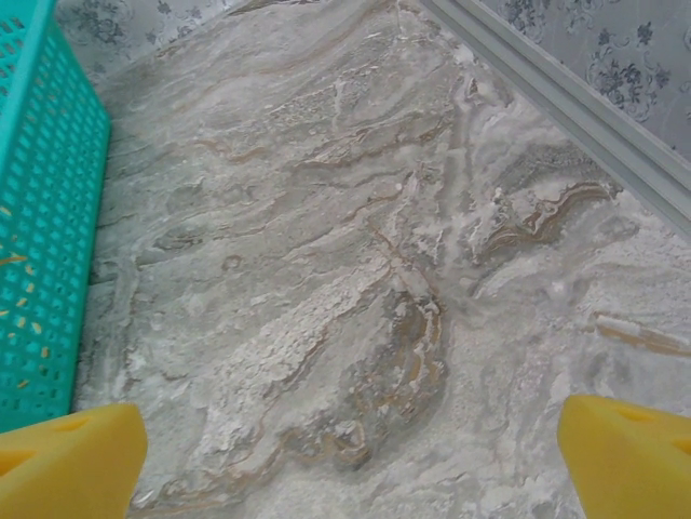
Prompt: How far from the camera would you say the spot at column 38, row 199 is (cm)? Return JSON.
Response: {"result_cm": 25.6}

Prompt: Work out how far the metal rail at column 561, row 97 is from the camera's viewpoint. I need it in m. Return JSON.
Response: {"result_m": 0.302}

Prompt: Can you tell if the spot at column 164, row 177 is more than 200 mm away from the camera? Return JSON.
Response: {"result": true}

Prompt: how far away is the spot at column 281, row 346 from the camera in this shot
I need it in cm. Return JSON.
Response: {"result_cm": 25.3}

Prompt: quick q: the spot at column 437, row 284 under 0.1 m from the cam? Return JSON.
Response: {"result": false}

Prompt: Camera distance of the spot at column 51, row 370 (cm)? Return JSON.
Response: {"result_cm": 24.9}

